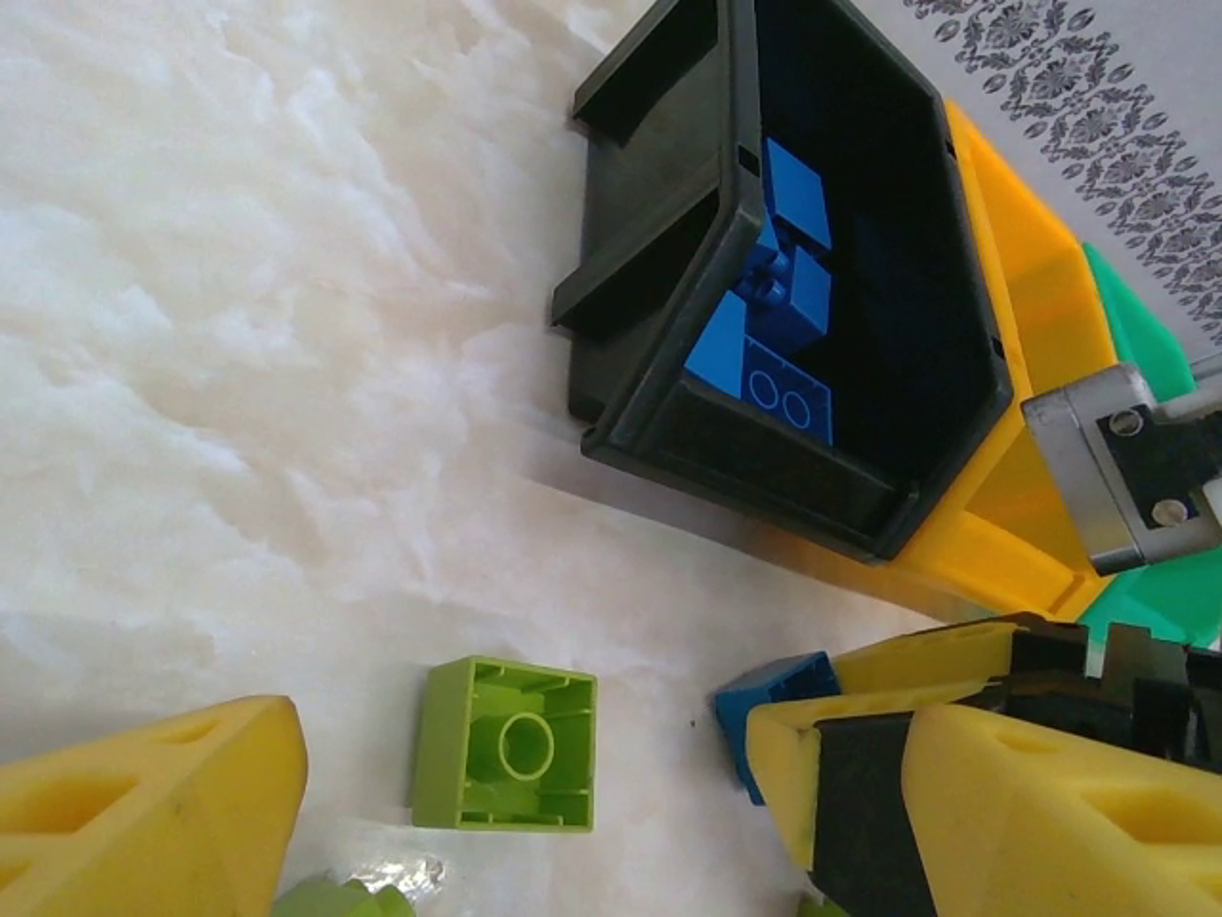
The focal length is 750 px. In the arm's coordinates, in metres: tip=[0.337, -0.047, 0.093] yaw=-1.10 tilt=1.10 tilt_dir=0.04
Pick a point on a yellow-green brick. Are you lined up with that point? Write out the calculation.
Yellow-green brick: at (506, 742)
Spot straight below the gripper: (350, 781)
Offset right in the picture ≈ 0.027 m
Offset up in the picture ≈ 0.009 m
Picture right, in the arm's axes = (cos(yaw), sin(yaw)) = (cos(-1.10), sin(-1.10)) = (0.454, -0.891)
Picture up, in the arm's axes = (-sin(yaw), cos(yaw)) = (0.891, 0.454)
Move = offset right × picture right + offset up × picture up = 0.027 × (0.454, -0.891) + 0.009 × (0.891, 0.454) = (0.020, -0.020) m
Target = tip + move = (0.337, -0.047) + (0.020, -0.020) = (0.357, -0.067) m
Length of the move = √(0.020² + (-0.020)²) = 0.028 m
Lined up (within 0.02 m)? 0.028 ≥ 0.02, so no
